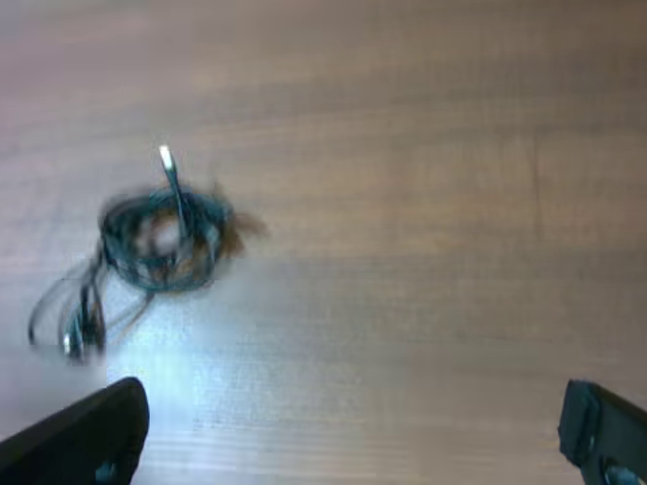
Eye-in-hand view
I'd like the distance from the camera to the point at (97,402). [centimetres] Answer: 8.2 centimetres
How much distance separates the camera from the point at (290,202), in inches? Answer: 14.8 inches
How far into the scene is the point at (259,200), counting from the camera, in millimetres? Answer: 386 millimetres
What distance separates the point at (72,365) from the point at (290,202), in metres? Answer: 0.213 metres
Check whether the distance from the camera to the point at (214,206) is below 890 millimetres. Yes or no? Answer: yes
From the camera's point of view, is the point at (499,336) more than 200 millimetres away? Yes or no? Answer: yes
